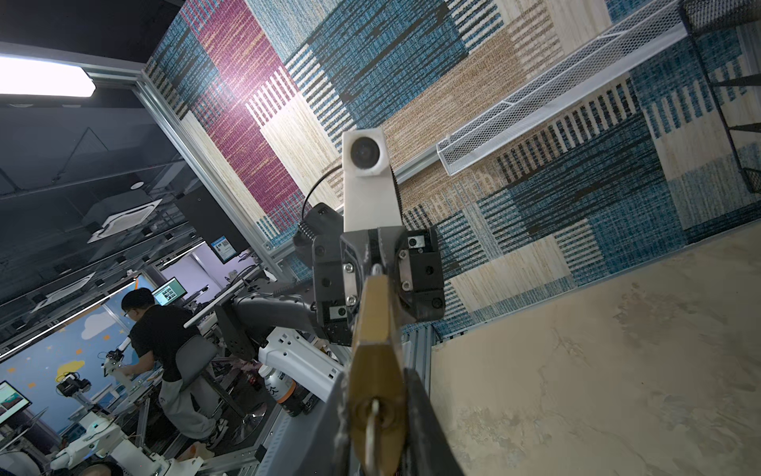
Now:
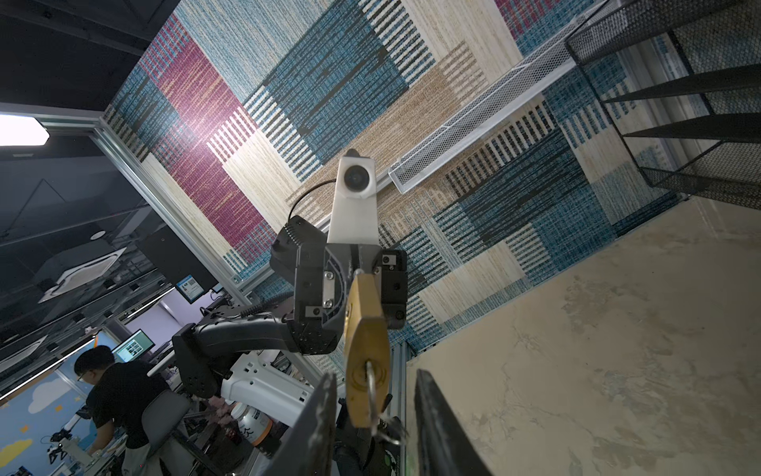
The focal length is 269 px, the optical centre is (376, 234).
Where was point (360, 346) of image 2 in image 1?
moved
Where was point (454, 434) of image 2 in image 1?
on the gripper
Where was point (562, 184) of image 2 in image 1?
[632, 178]
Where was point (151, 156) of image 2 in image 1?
[190, 114]
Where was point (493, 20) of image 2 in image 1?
out of view
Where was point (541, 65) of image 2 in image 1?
[636, 33]
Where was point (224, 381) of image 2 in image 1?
[260, 349]
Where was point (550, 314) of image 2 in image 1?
[599, 321]
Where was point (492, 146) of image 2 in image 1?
[555, 129]
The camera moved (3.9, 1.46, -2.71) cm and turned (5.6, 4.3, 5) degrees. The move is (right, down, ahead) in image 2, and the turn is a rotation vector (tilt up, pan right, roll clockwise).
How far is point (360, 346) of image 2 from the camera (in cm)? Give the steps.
Match in image 1: it moved, so can't triangulate
Estimated depth ~ 10.7 cm
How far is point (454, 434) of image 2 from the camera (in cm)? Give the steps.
Match in image 1: it moves with the camera, so can't triangulate
Estimated depth ~ 6.6 cm
